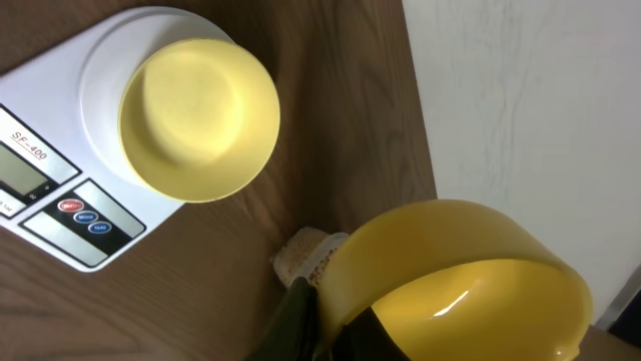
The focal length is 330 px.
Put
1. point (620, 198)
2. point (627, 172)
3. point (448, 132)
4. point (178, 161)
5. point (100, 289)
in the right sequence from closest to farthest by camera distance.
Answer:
1. point (178, 161)
2. point (100, 289)
3. point (627, 172)
4. point (620, 198)
5. point (448, 132)

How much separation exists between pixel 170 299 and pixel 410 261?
0.37 meters

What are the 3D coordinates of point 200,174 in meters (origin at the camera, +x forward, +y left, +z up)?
(0.273, 0.103, 0.005)

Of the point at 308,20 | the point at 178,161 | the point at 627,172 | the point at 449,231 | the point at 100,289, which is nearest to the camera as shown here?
the point at 449,231

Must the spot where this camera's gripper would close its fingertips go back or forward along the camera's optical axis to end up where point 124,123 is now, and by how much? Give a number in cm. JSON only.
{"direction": "forward", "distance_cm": 11.2}

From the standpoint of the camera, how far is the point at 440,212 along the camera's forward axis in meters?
0.08

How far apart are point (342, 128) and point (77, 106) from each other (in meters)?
0.31

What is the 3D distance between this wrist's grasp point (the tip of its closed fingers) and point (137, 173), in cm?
17.0

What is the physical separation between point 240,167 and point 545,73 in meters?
0.39

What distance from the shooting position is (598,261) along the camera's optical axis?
0.59 meters

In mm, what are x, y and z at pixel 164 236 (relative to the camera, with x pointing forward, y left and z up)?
(331, 162, -56)

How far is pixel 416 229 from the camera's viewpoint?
7.5cm

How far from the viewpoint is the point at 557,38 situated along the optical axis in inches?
14.28

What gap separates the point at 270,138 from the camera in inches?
10.84

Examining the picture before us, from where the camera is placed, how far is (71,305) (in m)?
0.29

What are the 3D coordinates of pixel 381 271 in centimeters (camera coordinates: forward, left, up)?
(7.1, -1.3, -2.0)

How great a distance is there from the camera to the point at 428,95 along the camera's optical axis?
0.56 meters

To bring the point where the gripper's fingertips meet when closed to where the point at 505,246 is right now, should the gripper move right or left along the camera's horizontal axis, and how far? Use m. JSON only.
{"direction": "right", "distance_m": 0.041}

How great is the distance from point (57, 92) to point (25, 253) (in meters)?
0.14

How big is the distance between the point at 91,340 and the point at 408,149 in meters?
0.53

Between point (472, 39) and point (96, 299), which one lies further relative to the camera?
point (472, 39)

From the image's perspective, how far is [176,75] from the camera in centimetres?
24.2

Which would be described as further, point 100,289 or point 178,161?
point 100,289

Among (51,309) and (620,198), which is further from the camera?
(620,198)

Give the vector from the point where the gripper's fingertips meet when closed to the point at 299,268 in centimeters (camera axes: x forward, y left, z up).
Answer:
(31.0, 2.8, -7.5)

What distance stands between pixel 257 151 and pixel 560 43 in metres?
0.36

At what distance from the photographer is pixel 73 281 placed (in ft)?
0.94
